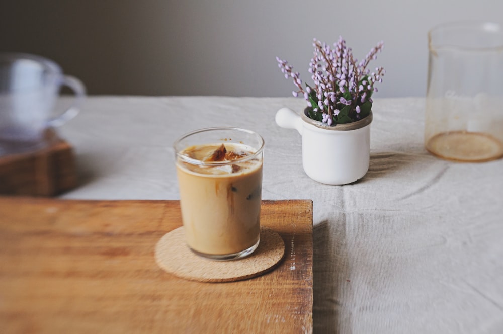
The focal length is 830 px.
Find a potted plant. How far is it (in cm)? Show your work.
Location: (334, 112)
Edges: (332, 184), (340, 37)
Apparent size = √((340 − 332)² + (184 − 37)²) = 147 px
True size ≈ 15.5 cm
Depth = focal length × true size / apparent size = 830 × 15.5 / 147 = 87.5 cm
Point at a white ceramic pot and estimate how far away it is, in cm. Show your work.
Location: (331, 147)
Edges: (275, 116), (368, 168)
Apparent size = √((368 − 275)² + (168 − 116)²) = 107 px
True size ≈ 11.3 cm
Depth = focal length × true size / apparent size = 830 × 11.3 / 107 = 87.7 cm
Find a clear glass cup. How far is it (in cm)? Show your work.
Location: (221, 190)
Edges: (218, 128), (224, 259)
Apparent size = √((224 − 218)² + (259 − 128)²) = 131 px
True size ≈ 11.3 cm
Depth = focal length × true size / apparent size = 830 × 11.3 / 131 = 71.6 cm
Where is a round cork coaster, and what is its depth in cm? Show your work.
Location: (217, 269)
Edges: (155, 260), (282, 257)
Apparent size = √((282 − 155)² + (260 − 257)²) = 127 px
True size ≈ 11.0 cm
Depth = focal length × true size / apparent size = 830 × 11.0 / 127 = 71.9 cm
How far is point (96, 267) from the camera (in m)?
0.677
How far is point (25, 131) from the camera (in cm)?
57.9
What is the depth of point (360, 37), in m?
1.038
